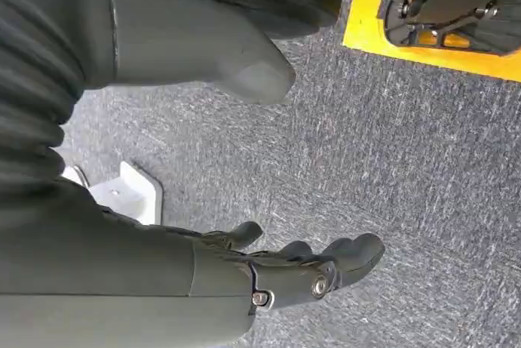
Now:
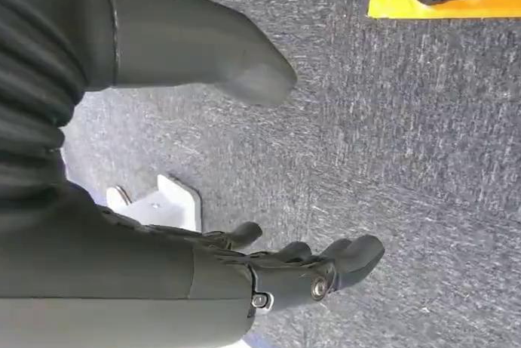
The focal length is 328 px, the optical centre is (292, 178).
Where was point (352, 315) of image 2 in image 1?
[298, 319]
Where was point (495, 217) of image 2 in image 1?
[433, 243]
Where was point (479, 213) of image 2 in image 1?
[420, 238]
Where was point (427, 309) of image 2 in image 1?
[366, 320]
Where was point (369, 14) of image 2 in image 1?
[343, 43]
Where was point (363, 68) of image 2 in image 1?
[333, 91]
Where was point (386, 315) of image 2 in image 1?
[329, 321]
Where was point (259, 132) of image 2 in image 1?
[229, 135]
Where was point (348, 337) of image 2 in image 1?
[293, 339]
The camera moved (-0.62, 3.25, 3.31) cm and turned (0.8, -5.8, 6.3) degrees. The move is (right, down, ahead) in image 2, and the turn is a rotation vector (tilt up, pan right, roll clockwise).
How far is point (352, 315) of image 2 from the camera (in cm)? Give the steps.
Same point in image 1: (298, 319)
Lens distortion: small
With the camera's turn undone = (298, 319) rotated by (-0.8, 5.8, -6.3) degrees = (347, 322)
Disparity in y = 322 - 315 = 7 px, too small to triangulate
Depth ~ 82.6 cm
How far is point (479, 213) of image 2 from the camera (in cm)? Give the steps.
Same point in image 1: (420, 238)
Lens distortion: small
With the camera's turn undone = (420, 238) rotated by (-0.8, 5.8, -6.3) degrees = (467, 229)
Disparity in y = 229 - 213 = 16 px
Pixels from centre = 229 - 178 = 51 px
Depth = (focal length * move down - pixels from centre * move ahead) / disparity = (328 * 3.25 - 51 * 3.31) / 16 = (1066 - 168.81) / 16 = 897.19 / 16 = 56.1 cm
